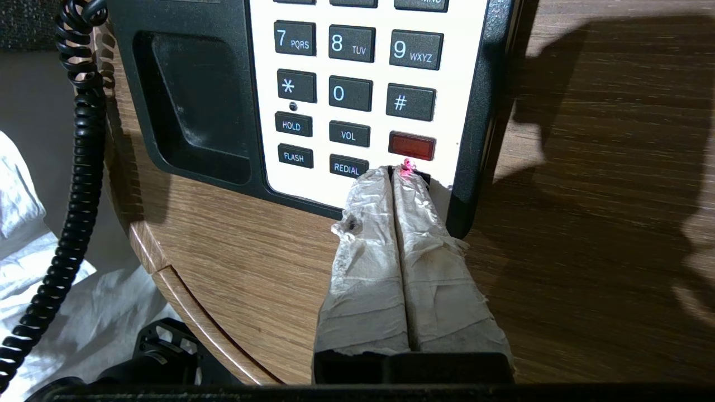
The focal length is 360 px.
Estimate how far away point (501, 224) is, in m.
0.148
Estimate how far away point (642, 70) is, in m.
0.111
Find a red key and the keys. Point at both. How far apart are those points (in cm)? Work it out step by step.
Red key: at (411, 146), depth: about 11.7 cm
Keys: at (348, 95), depth: about 11.7 cm
Offset across the image: about 2.6 cm
Depth offset = 11.7 - 11.7 = 0.0 cm
Total distance = sqrt(offset across the image^2 + depth offset^2) = sqrt(2.6^2 + 0.0^2) = 2.6 cm
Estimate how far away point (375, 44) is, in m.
0.108
